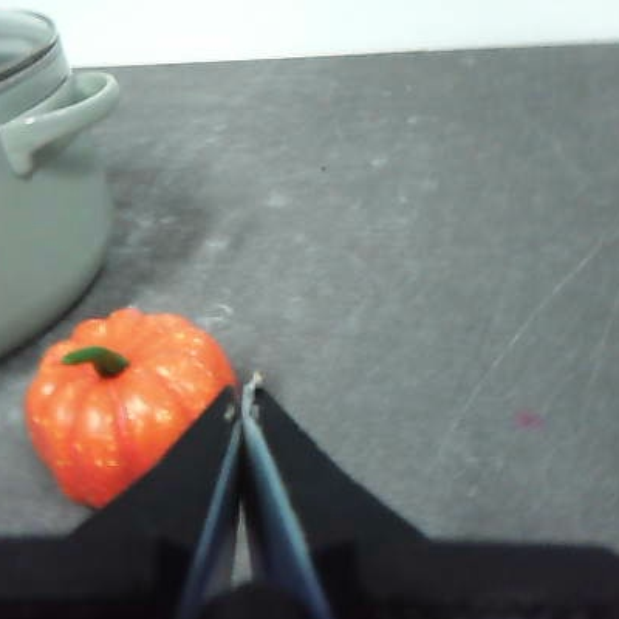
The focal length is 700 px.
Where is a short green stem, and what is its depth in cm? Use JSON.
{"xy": [96, 359], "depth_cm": 25.9}
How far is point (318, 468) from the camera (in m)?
0.096
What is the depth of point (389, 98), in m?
0.626
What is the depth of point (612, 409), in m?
0.284
